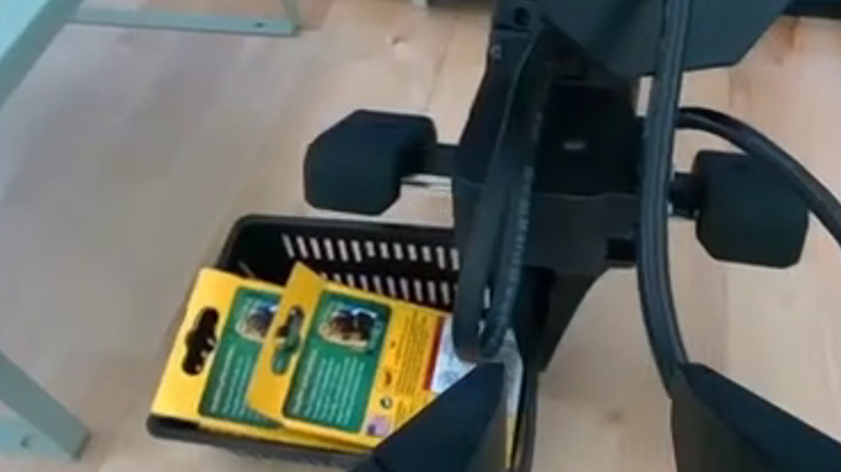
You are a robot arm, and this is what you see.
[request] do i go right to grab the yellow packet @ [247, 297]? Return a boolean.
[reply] False
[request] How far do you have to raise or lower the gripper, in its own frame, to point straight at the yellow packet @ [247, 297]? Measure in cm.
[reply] Down: 5.3cm
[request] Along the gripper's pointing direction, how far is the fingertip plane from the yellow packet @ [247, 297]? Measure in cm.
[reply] About 17.0cm
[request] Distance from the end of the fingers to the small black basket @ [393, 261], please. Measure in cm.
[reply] About 22.6cm
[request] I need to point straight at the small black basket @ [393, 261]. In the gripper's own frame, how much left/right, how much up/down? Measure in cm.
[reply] Left: 6.7cm, down: 5.2cm
